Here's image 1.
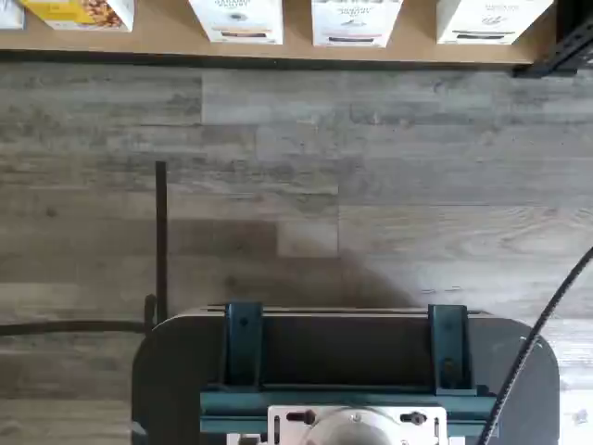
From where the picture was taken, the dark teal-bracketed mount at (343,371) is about sixty-three centimetres away.
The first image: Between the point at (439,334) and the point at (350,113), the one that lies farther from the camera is the point at (350,113).
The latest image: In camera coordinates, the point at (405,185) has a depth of ninety-nine centimetres.
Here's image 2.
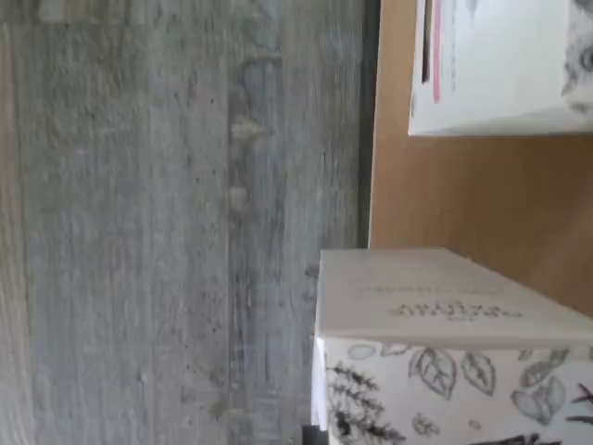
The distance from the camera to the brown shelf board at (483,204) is thirty-four centimetres.
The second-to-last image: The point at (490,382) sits sixty-four centimetres from the camera.
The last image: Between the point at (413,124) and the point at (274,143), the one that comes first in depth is the point at (413,124).
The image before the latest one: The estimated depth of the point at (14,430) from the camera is one hundred two centimetres.
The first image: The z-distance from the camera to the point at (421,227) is ninety-nine centimetres.
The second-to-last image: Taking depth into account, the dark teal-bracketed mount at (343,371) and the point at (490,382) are seventeen centimetres apart.
